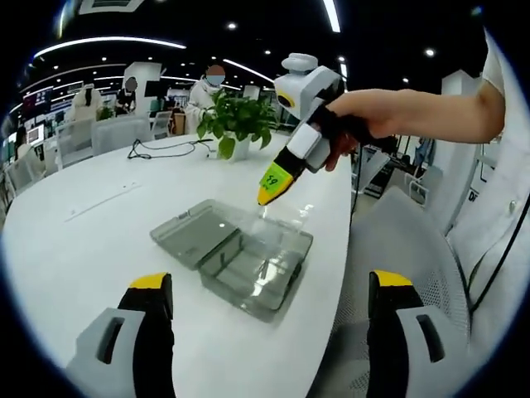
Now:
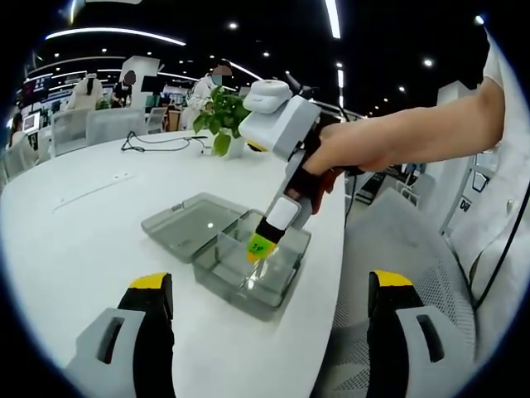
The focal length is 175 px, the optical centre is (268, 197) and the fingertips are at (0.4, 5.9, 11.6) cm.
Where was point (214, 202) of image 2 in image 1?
[219, 209]
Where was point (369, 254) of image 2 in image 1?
[372, 255]
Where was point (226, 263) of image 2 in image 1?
[231, 268]
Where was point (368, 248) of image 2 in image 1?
[371, 248]
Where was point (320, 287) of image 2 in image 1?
[321, 288]
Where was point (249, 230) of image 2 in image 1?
[254, 235]
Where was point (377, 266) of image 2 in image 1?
[378, 266]
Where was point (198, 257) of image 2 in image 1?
[204, 263]
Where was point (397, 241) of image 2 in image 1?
[400, 242]
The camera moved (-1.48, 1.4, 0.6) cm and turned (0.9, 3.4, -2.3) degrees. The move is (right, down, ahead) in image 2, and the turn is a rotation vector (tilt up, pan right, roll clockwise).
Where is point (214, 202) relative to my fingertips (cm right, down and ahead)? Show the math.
In image 1: (219, 209)
Lens distortion: small
With the camera's turn undone = (219, 209) rotated by (-0.9, -3.4, 2.3) degrees = (207, 210)
Disparity in y = 210 - 202 = 8 px, too small to triangulate
Depth by eye ~ 33.8 cm
Right of the camera ~ -11.0 cm
Down from the camera ~ 0.9 cm
Offset = (right, down, depth) - fingertips = (-11.0, 0.9, 33.8) - (0.4, 5.9, 11.6) = (-11.4, -5.0, 22.2) cm
Is that point where the fingertips would close? no
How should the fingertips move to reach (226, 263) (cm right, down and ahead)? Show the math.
In image 1: (231, 268)
Lens distortion: small
With the camera's turn undone = (231, 268) rotated by (-0.9, -3.4, 2.3) degrees = (217, 271)
Disparity in x = 217 - 226 = -9 px, too small to triangulate
Depth by eye ~ 24.1 cm
Right of the camera ~ -6.3 cm
Down from the camera ~ 9.7 cm
Offset = (right, down, depth) - fingertips = (-6.3, 9.7, 24.1) - (0.4, 5.9, 11.6) = (-6.7, 3.8, 12.5) cm
Is that point where the fingertips would close? no
